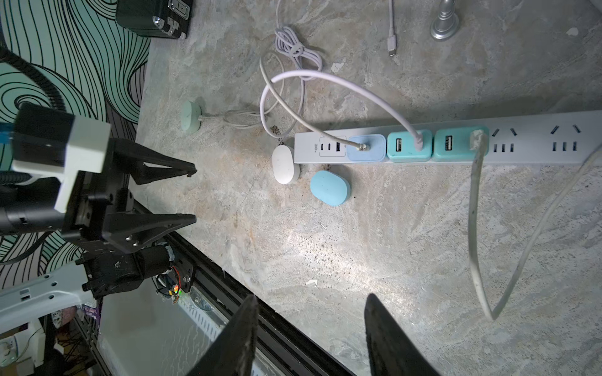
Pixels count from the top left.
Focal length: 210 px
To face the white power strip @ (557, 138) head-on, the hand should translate 23 cm right and 4 cm up.
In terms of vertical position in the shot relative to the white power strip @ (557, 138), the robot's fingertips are further down.
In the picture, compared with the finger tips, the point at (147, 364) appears lower.
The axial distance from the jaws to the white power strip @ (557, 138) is 13 cm.
